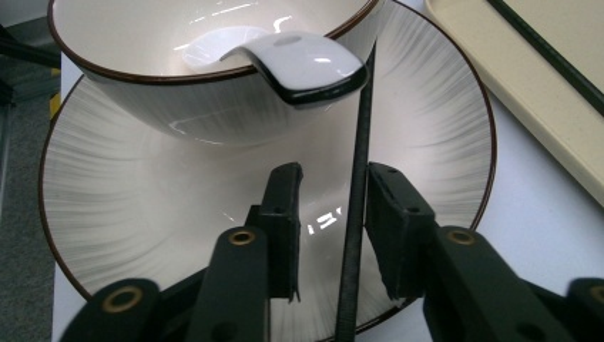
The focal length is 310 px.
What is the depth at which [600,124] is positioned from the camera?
5.63 inches

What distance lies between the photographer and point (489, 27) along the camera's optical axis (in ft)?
0.590

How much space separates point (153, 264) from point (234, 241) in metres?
0.071

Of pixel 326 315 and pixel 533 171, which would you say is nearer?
pixel 326 315

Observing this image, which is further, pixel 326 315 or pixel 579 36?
pixel 579 36

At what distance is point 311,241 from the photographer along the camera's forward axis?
12.4 cm

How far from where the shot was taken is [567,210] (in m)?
0.128

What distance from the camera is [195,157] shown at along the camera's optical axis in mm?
148

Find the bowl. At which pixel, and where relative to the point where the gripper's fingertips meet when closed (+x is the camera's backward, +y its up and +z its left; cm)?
(177, 107), offset (2.4, 2.5, 4.6)

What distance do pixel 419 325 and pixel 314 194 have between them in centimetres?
6.3

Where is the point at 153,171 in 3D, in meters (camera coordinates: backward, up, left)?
(-0.145, -0.001, 0.070)

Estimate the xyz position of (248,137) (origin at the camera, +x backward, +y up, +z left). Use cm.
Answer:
(-10.5, 1.1, 1.8)

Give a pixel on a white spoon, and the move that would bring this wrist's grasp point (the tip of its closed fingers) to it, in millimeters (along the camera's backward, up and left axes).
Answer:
(299, 60), offset (53, 28, 11)

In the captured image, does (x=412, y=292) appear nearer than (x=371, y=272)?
Yes

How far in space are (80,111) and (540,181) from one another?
20.9 cm

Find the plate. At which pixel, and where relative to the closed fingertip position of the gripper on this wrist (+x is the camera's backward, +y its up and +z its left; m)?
(143, 214), offset (-0.021, -0.013, 0.079)

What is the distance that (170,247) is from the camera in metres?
0.126

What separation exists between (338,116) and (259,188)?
53mm

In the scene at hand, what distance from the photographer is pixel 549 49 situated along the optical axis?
0.166 m

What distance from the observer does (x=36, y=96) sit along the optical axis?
1085 mm

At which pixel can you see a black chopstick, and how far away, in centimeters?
[356,207], 8.7 centimeters
